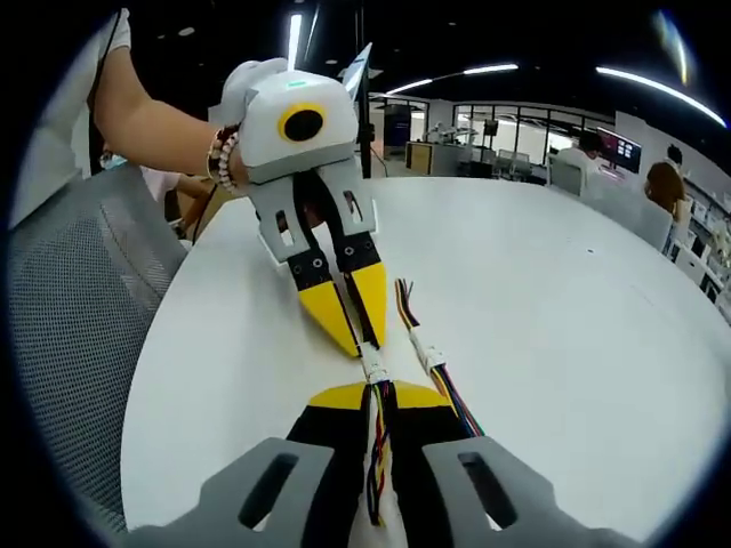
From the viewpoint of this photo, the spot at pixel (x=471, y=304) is 0.19 m away.
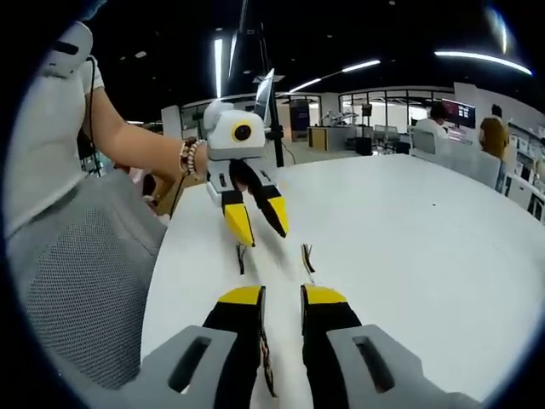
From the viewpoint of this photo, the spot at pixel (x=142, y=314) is 0.16 m away.
